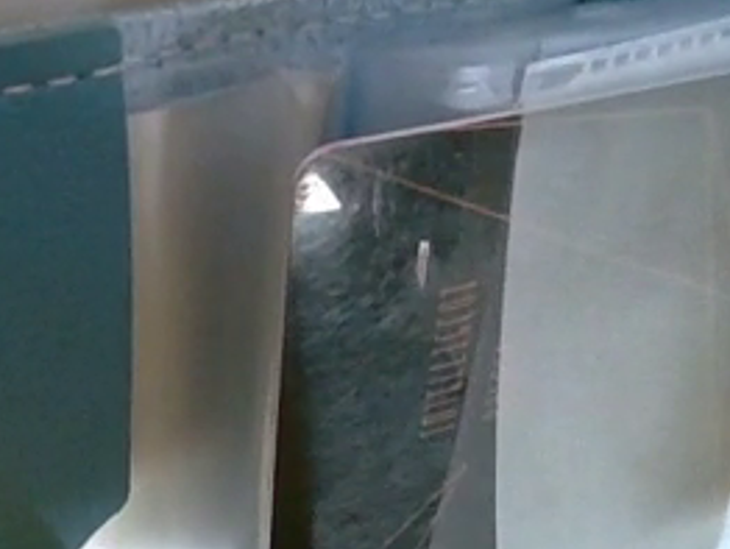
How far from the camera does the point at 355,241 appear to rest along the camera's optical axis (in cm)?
8.7

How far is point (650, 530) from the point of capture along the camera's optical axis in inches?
5.09

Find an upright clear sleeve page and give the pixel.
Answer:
[199, 268]

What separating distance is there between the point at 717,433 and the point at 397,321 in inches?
2.07

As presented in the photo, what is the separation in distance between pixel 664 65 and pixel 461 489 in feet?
0.137

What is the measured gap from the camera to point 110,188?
76 mm

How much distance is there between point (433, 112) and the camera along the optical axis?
86 mm

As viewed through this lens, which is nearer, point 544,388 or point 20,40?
point 20,40

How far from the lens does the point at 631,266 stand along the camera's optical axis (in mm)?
107

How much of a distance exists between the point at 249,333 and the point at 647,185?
3.9 centimetres

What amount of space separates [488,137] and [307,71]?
0.016m

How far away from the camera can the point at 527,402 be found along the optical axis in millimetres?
107

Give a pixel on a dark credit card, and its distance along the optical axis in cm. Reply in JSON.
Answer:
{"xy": [394, 352], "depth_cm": 9.4}

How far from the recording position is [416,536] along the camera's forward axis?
4.13 inches

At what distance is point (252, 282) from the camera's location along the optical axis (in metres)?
0.088

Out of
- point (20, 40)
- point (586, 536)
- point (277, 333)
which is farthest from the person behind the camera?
point (586, 536)

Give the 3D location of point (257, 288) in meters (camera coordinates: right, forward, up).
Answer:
(-0.009, 0.088, -0.001)

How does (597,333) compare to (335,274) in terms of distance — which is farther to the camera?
(597,333)

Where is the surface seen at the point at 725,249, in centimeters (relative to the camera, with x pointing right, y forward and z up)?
(3.5, 11.5, 0.3)
